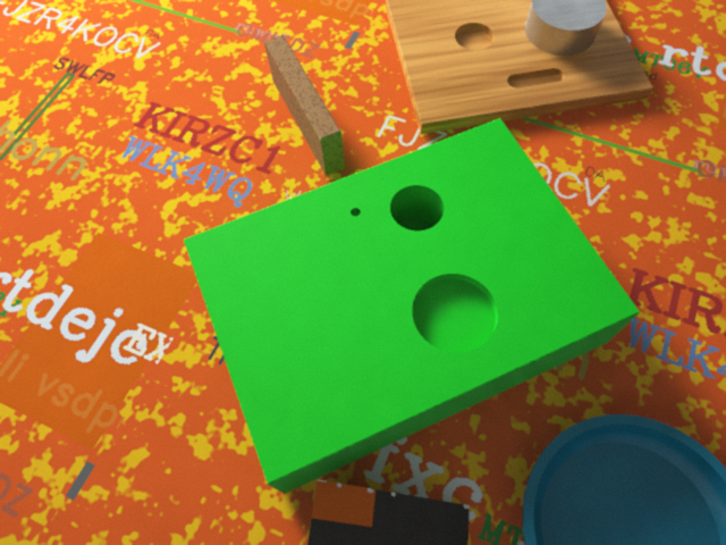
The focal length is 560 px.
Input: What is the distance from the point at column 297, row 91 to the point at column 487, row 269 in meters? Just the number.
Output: 0.150
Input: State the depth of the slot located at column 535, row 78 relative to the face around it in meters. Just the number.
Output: 0.004
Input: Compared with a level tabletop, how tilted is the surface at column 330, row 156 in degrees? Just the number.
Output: 90
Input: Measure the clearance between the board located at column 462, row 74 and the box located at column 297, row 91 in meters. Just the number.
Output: 0.052
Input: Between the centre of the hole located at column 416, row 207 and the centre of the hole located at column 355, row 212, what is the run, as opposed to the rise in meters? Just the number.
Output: 0.030
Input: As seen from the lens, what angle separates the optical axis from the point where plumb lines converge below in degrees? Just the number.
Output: 26
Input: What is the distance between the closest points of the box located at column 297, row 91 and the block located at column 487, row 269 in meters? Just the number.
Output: 0.033
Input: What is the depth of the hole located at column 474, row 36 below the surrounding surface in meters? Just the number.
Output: 0.005
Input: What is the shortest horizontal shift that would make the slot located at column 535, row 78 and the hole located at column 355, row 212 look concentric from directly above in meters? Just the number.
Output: 0.160
